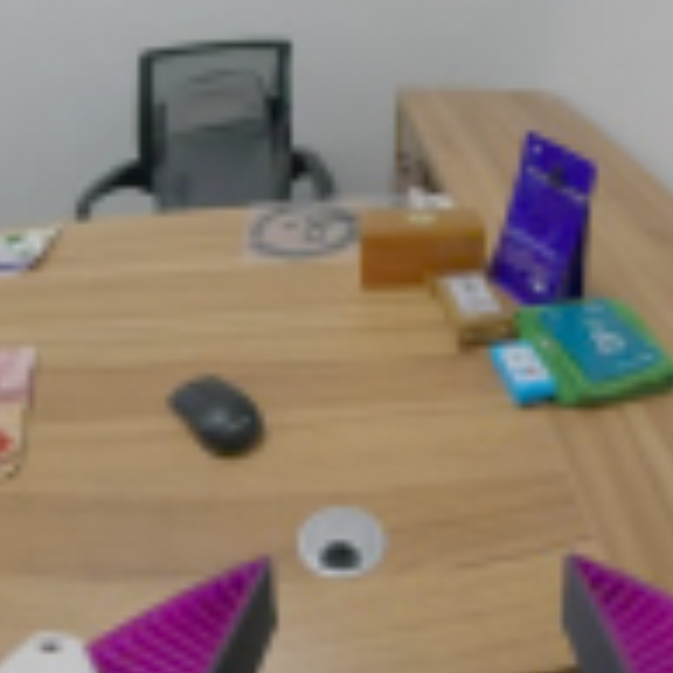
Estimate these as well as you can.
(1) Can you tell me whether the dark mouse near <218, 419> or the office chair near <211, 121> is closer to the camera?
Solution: dark mouse
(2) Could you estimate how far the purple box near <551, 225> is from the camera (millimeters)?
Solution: 662
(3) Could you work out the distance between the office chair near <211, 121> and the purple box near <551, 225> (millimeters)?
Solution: 1044
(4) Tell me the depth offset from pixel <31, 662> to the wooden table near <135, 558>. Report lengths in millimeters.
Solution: 357
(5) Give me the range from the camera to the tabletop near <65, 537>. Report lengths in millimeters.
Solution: 462
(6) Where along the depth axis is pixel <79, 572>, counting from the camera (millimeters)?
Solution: 435
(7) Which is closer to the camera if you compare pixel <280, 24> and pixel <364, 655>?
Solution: pixel <364, 655>
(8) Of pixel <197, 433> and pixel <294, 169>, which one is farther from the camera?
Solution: pixel <294, 169>
